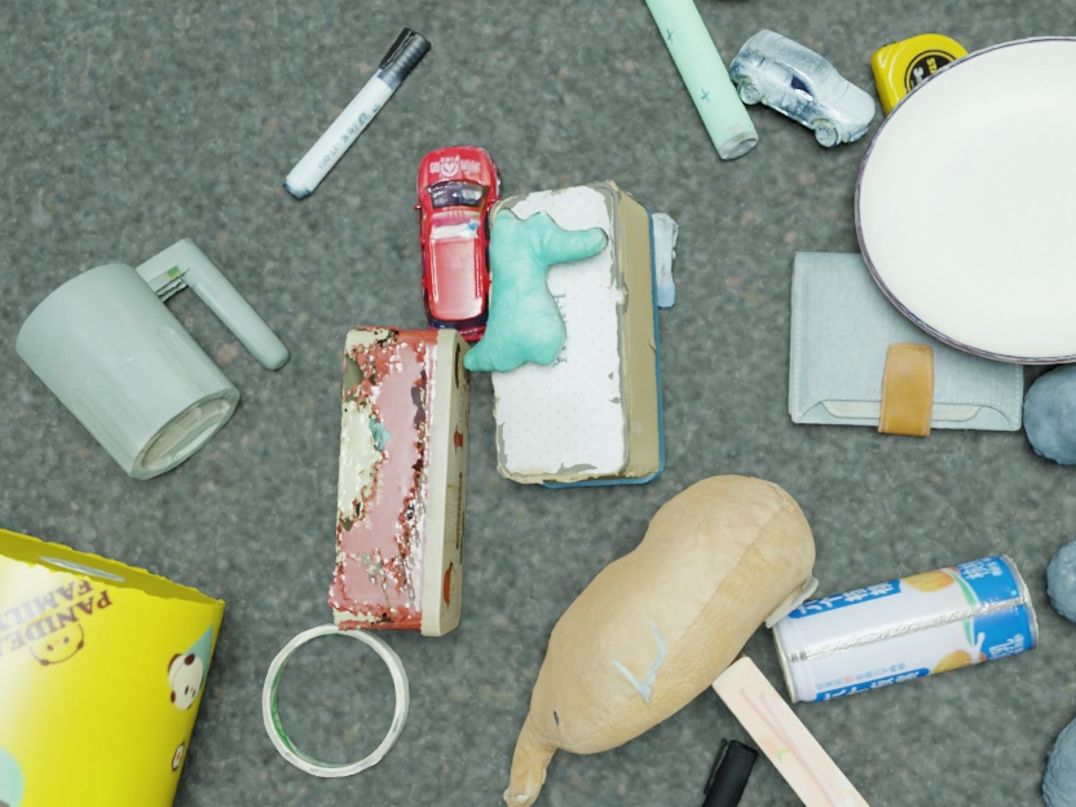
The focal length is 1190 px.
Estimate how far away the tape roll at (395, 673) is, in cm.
69.6
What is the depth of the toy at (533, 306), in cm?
64.5
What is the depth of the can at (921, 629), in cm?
64.9
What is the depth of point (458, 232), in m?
0.693
